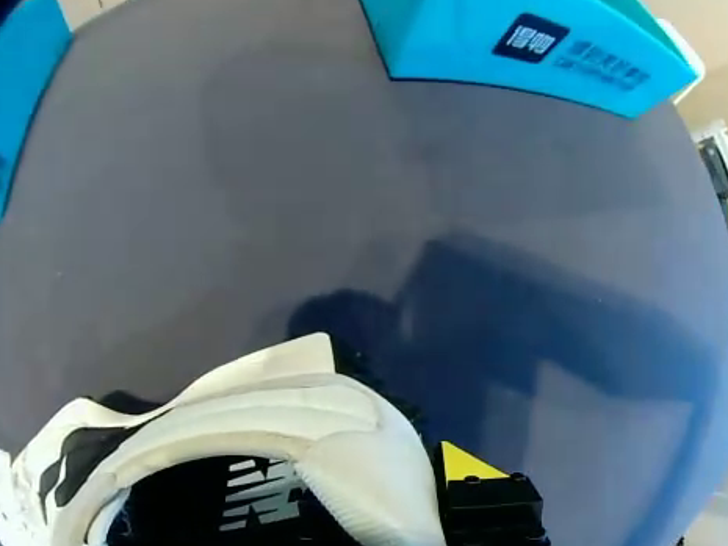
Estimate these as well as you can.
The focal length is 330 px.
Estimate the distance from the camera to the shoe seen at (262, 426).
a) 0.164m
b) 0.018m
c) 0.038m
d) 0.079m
d
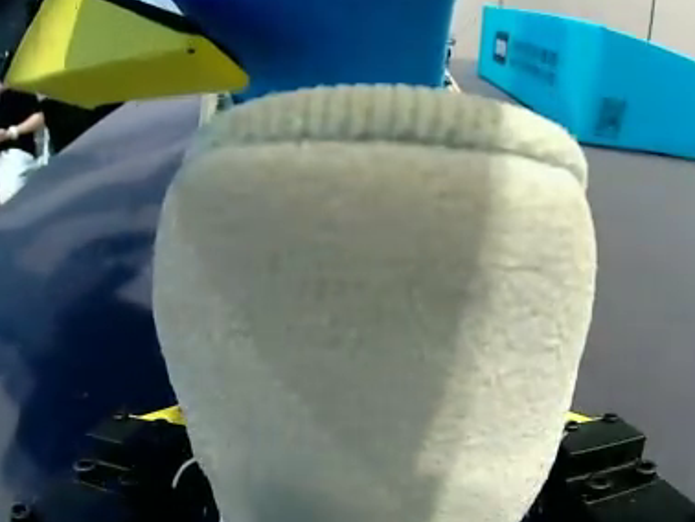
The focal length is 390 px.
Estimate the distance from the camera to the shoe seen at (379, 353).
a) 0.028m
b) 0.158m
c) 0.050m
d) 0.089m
c
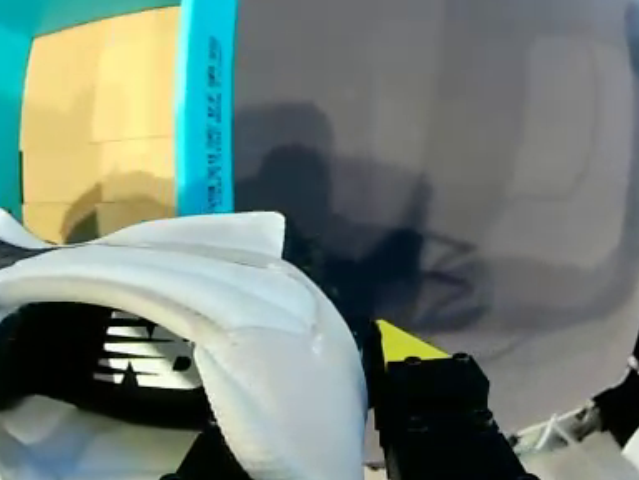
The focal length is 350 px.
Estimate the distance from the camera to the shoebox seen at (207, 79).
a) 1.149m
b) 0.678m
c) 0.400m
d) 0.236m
d
